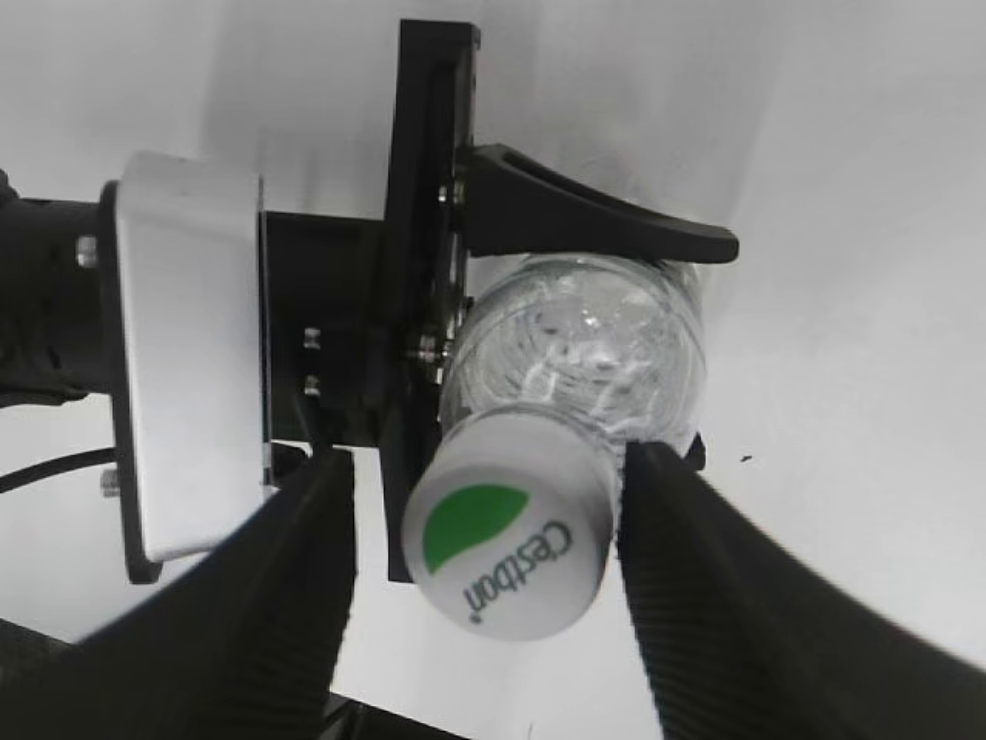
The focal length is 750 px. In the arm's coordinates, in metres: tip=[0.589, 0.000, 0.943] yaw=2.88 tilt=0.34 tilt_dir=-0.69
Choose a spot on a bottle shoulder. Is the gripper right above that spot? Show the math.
Bottle shoulder: at (578, 349)
Spot straight below the gripper: (489, 500)
Gap right in the picture: about 0.005 m
Gap up in the picture: about 0.011 m
Picture right, in the arm's axes = (cos(yaw), sin(yaw)) = (cos(2.88), sin(2.88)) = (-0.966, 0.259)
Picture up, in the arm's axes = (-sin(yaw), cos(yaw)) = (-0.259, -0.966)
Move = gap right * picture right + gap up * picture up = 0.005 * (-0.966, 0.259) + 0.011 * (-0.259, -0.966) = (-0.008, -0.009) m
Target = tip + move = (0.589, 0.000) + (-0.008, -0.009) = (0.581, -0.009) m
Distance to move = sqrt((-0.008)^2 + (-0.009)^2) = 0.012 m
Lined up (within 0.02 m)? 0.012 < 0.02, so yes
